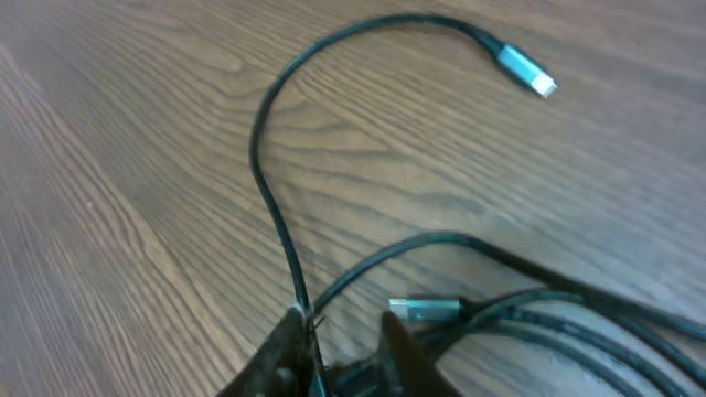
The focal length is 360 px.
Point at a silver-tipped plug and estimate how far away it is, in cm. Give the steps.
Position in the image: (519, 64)
Edges: (502, 50), (551, 91)
Size in the image = sqrt((551 - 502)^2 + (91 - 50)^2) = 64 px
True size: about 3.1 cm
Depth = focal length * true size / size in the image = 360 * 3.1 / 64 = 17.4 cm
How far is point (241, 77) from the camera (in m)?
0.24
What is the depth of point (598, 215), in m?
0.14
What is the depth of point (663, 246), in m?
0.13
